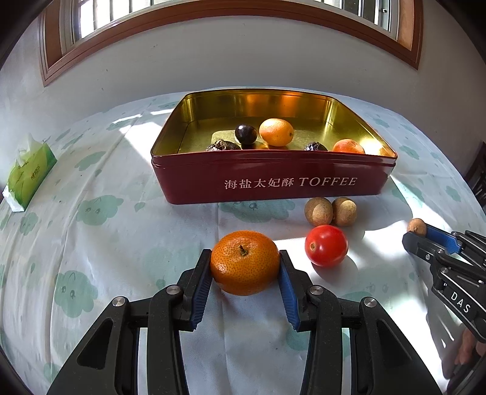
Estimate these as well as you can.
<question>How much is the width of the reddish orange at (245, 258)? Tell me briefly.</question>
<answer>I'd say 1.5 inches.</answer>
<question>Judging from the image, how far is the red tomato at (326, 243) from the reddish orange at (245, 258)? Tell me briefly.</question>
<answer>It comes to 2.1 inches.</answer>
